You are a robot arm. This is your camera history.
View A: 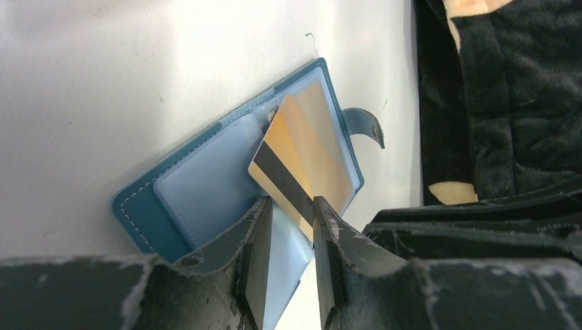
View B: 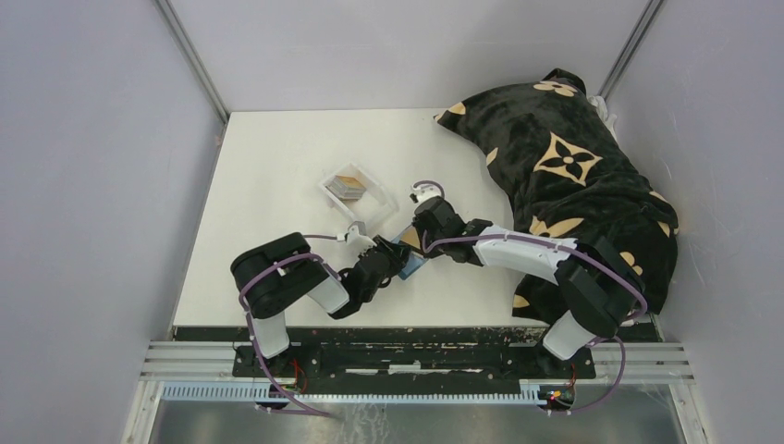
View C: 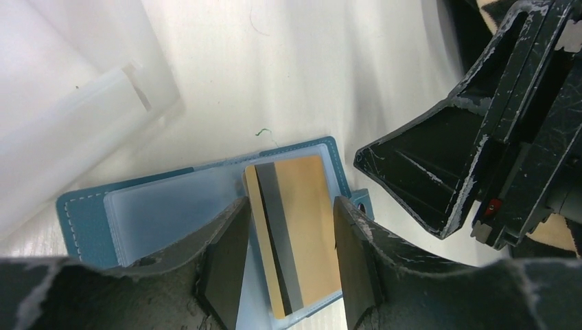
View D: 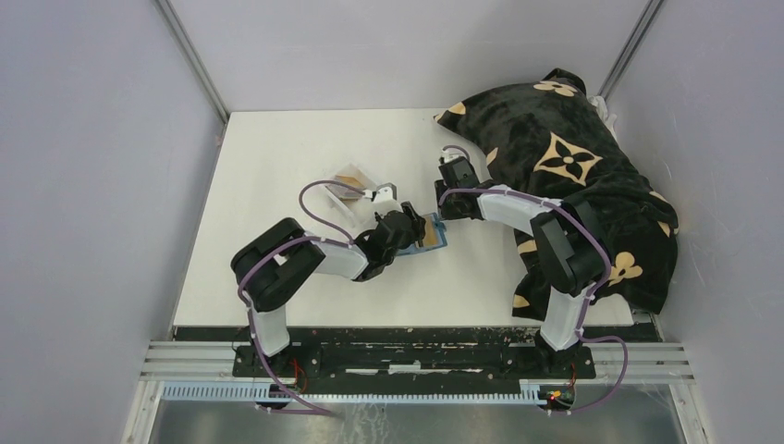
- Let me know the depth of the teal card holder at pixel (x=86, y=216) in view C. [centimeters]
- 11.7 centimeters
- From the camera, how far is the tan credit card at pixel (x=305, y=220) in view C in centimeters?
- 18.0 centimeters
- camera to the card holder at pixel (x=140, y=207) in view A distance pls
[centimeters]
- 10.6 centimeters
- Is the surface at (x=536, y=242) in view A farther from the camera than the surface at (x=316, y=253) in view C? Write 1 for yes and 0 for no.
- 0
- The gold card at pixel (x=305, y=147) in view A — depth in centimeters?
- 17.6 centimeters
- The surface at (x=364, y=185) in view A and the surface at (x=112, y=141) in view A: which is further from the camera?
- The surface at (x=364, y=185) in view A
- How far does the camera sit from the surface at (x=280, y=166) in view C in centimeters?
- 17.6 centimeters
